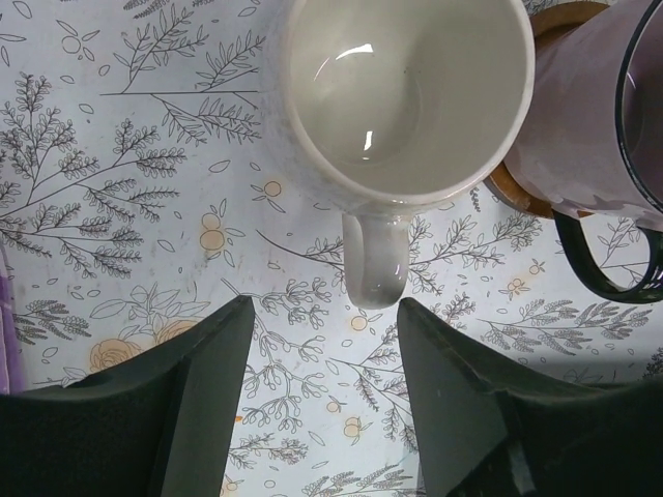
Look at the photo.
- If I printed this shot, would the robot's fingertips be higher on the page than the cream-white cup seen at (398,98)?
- No.
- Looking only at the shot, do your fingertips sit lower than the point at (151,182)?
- Yes.
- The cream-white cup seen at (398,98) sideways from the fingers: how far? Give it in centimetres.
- From here, 4 centimetres to the right.
